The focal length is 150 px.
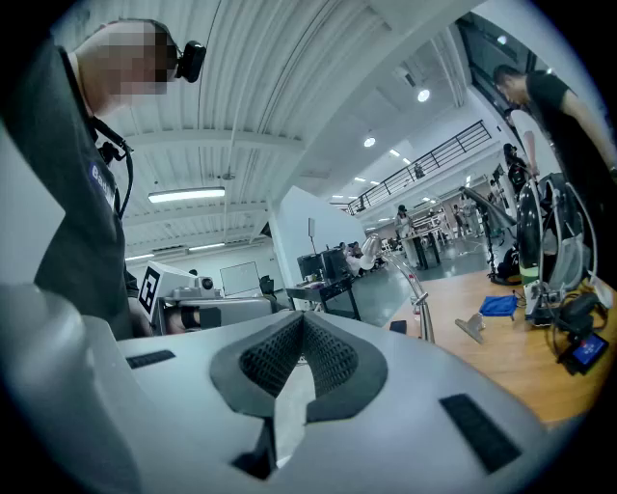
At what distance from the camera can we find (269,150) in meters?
1.93

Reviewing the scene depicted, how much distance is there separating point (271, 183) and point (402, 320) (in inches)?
117.54

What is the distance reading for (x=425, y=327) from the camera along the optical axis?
26.6 cm

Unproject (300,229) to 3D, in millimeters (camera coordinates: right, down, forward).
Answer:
(-160, -354, 3522)

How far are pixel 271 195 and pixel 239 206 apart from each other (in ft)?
2.63

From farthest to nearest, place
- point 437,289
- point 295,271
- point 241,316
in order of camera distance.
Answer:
point 295,271 → point 437,289 → point 241,316

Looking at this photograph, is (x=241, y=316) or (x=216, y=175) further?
(x=216, y=175)

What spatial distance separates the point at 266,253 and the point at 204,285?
4.77 meters

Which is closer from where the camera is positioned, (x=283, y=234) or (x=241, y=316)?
(x=241, y=316)

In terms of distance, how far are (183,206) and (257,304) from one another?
360.3 centimetres

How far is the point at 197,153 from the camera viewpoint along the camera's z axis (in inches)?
58.14

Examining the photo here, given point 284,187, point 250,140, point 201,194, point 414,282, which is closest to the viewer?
point 414,282

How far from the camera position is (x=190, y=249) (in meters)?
3.97

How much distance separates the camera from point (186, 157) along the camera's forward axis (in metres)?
1.45

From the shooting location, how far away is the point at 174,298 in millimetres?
126

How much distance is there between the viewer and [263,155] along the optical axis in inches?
78.36

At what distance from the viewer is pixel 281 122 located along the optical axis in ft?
4.94

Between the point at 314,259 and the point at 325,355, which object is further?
the point at 314,259

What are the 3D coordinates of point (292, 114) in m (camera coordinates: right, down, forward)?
(-0.174, -1.578, 1.429)

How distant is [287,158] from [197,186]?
1.64 metres

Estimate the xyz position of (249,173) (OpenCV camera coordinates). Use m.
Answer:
(-0.998, -1.221, 2.285)

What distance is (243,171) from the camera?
7.181 feet

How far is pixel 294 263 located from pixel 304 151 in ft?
7.11
